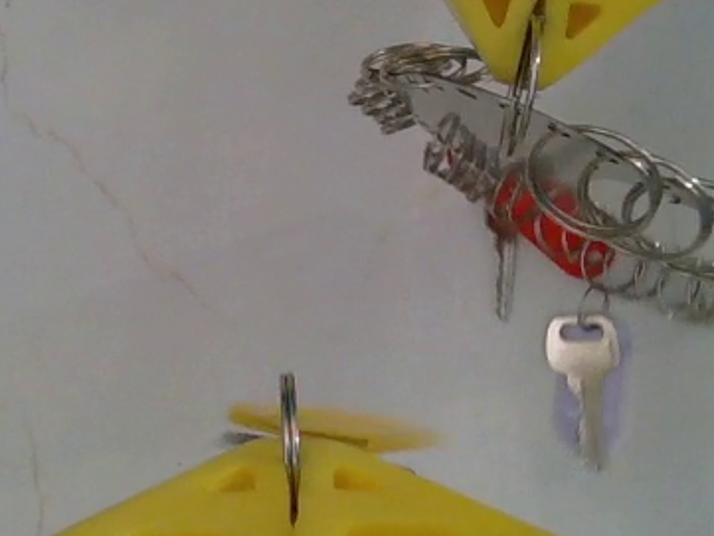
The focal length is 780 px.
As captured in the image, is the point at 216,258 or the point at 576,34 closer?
the point at 576,34

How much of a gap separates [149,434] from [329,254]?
0.12m

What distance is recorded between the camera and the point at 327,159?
33.0 centimetres

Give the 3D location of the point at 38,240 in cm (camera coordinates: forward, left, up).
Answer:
(37.6, 15.9, 1.4)

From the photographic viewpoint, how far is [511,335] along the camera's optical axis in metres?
0.30

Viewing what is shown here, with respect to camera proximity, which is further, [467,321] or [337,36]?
[337,36]

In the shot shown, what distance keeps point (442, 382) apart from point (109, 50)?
228 millimetres

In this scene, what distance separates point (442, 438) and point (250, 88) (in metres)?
0.17

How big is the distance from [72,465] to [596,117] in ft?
0.89

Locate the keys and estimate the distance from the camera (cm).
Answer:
(582, 362), 29.0 cm

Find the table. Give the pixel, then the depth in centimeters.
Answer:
(48,214), 37.5 centimeters

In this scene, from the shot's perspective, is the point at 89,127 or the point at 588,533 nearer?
the point at 588,533

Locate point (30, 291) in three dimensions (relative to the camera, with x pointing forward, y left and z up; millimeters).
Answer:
(374, 161, -12)

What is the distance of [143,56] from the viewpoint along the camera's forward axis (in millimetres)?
366

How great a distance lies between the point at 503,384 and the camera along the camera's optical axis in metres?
0.30

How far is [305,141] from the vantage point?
33.4 centimetres

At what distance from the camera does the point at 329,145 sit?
13.00 inches

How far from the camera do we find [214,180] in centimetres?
34.7

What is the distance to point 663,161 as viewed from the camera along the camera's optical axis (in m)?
0.28
